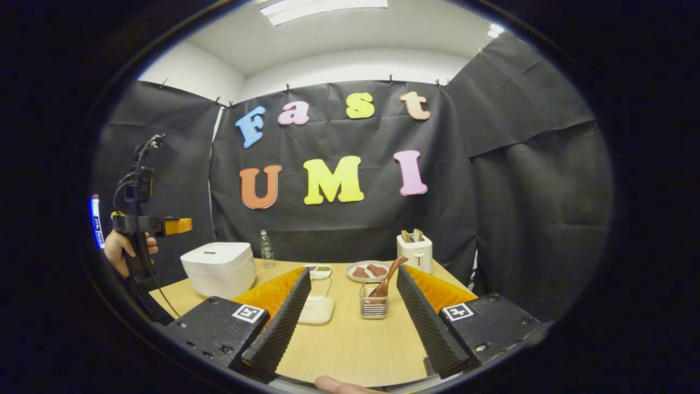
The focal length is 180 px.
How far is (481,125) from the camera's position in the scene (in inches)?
29.69

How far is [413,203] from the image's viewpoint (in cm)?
97.3

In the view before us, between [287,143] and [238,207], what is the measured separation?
1.873 feet

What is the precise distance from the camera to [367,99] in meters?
1.060

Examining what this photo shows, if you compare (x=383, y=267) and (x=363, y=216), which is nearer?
(x=383, y=267)

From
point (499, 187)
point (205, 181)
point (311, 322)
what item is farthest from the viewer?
point (205, 181)

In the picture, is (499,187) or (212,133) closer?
(499,187)

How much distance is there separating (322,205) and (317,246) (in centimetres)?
27.8

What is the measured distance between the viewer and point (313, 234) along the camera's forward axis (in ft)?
3.269

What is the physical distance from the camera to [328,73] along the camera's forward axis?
1195 millimetres

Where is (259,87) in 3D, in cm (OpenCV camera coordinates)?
(-98.6, -137.9, 130.4)

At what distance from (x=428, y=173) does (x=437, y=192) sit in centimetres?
13.9

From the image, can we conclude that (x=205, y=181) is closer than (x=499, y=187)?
No

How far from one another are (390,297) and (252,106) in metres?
1.595

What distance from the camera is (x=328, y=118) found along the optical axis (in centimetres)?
106.4

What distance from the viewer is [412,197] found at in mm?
974

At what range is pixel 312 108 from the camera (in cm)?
107.0

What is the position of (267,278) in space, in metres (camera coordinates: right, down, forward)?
(-0.381, 0.402, 0.656)

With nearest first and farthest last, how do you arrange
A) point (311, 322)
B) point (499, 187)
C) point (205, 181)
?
point (311, 322), point (499, 187), point (205, 181)

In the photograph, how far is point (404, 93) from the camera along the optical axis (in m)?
1.045

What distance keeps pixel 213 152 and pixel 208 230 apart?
0.627m

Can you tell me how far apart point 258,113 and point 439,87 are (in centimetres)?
146.0

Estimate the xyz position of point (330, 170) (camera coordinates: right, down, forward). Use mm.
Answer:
(-126, -204, 1040)
